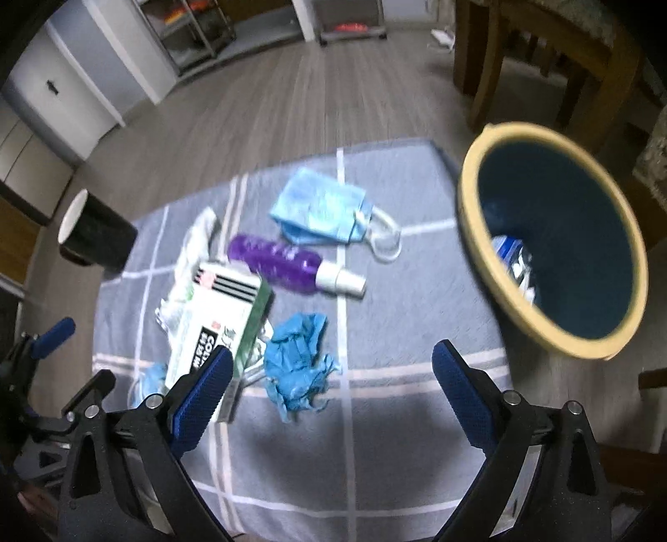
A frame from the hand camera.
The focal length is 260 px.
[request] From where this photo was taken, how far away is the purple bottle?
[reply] 20.3 centimetres.
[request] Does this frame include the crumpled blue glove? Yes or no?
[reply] Yes.
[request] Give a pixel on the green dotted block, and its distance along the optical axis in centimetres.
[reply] Not visible.
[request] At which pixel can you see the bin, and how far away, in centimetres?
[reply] <468, 200>, 18.1 centimetres
